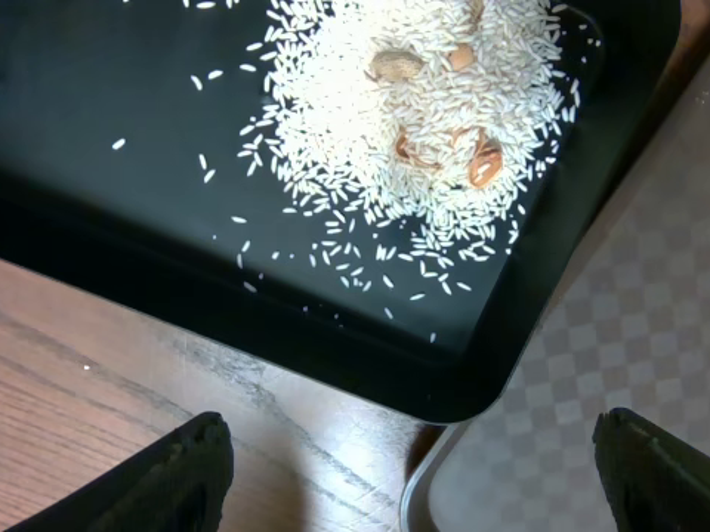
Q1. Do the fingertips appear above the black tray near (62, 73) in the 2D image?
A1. No.

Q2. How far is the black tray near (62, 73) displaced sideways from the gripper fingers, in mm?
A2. Roughly 143 millimetres to the left.

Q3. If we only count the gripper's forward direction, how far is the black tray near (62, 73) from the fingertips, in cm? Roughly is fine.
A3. Around 14 centimetres forward.

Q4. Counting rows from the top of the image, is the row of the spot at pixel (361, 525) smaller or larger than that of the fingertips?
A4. The row number is larger for the spot at pixel (361, 525).

